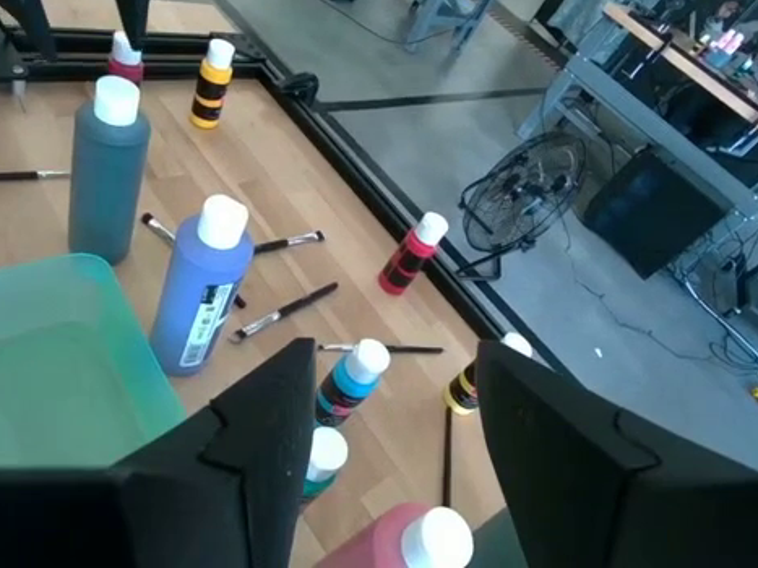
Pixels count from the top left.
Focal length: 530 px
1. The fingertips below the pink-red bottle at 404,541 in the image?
No.
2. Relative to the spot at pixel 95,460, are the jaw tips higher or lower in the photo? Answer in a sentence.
The jaw tips are higher in the photo.
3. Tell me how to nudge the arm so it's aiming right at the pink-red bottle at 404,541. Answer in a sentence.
Shift 1.4 centimeters to the right and 15.2 centimeters down.
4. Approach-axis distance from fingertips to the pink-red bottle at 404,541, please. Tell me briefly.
About 9.3 centimeters, forward only.
